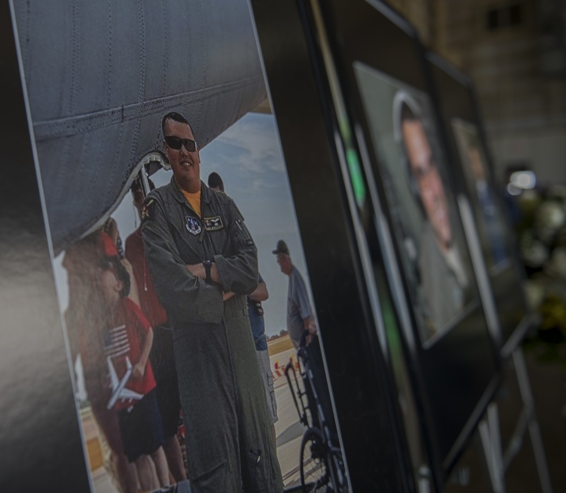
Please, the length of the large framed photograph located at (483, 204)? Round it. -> roughly 0.8 m
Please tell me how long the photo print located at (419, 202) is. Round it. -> roughly 0.4 m
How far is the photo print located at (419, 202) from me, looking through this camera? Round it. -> roughly 1.6 m
